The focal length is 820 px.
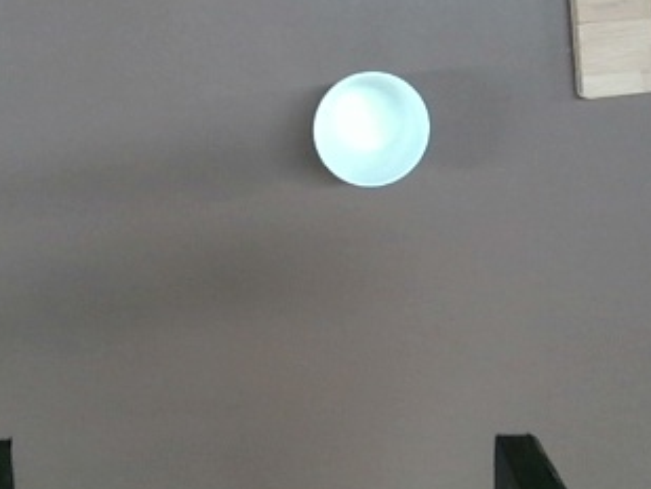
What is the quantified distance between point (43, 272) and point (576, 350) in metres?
0.425

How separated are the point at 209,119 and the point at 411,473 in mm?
328

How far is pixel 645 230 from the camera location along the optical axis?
2.061 feet

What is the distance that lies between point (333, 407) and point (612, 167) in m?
0.287

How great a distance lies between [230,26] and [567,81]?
10.04 inches

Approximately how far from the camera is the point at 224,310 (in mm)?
653

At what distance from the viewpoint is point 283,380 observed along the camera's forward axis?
666 mm

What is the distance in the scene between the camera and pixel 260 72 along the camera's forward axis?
0.606 m

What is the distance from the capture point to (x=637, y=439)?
67.1cm

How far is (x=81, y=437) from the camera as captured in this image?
0.683 m

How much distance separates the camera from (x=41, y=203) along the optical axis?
2.082 feet

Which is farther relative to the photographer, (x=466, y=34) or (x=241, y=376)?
(x=241, y=376)

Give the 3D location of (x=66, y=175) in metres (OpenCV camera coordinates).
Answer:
(-0.202, -0.054, 0.629)

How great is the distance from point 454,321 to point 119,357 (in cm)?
26.8

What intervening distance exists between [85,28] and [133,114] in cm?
7.5

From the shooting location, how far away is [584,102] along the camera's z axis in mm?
605

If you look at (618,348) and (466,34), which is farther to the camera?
(618,348)

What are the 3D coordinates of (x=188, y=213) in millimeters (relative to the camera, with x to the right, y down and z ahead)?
(-107, -24, 634)

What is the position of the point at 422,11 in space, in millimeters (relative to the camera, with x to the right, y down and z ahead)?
(72, -173, 591)

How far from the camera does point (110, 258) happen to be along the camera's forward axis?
2.113 ft

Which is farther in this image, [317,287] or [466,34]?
[317,287]
